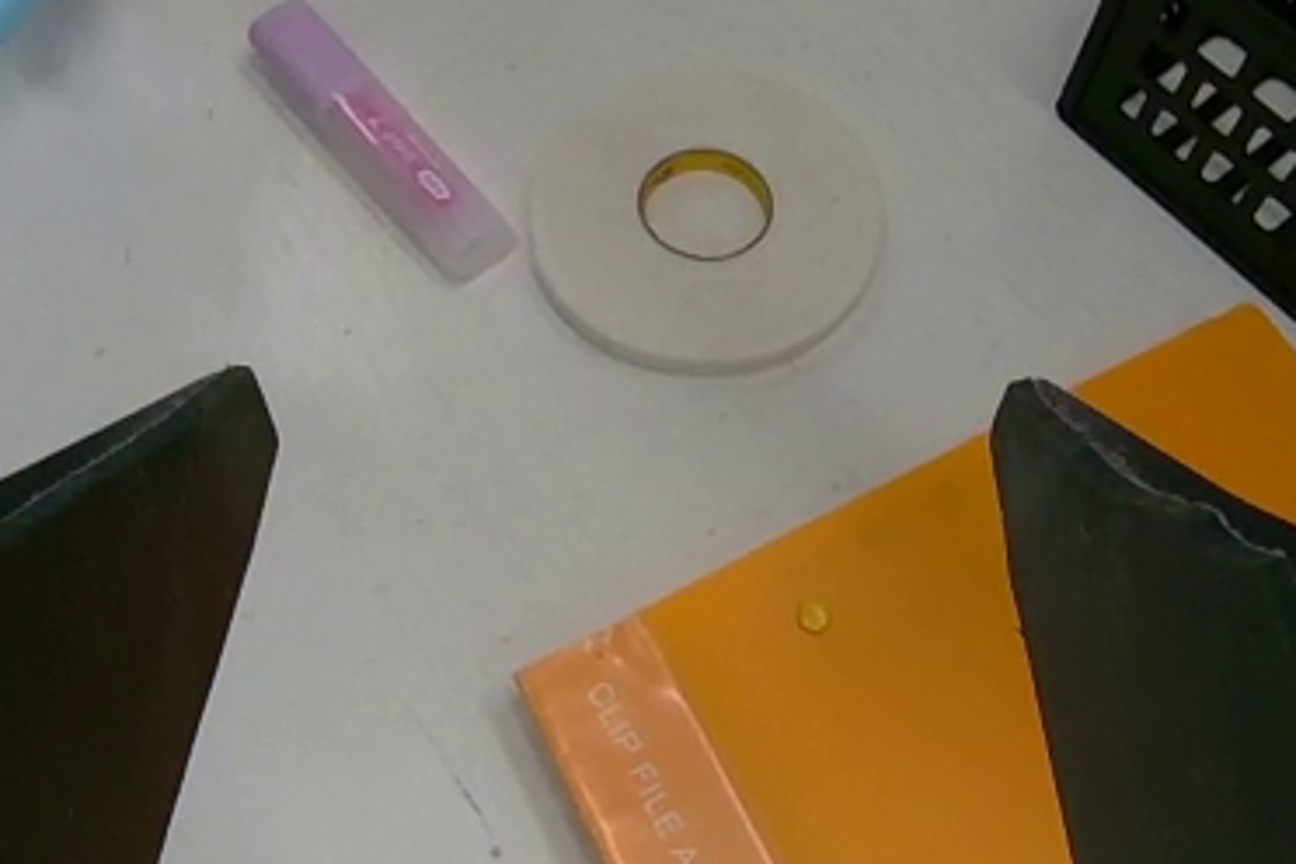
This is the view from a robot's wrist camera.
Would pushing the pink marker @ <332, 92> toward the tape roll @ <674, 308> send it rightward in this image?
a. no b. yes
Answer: b
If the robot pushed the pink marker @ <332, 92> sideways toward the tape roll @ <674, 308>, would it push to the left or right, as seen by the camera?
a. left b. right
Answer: b
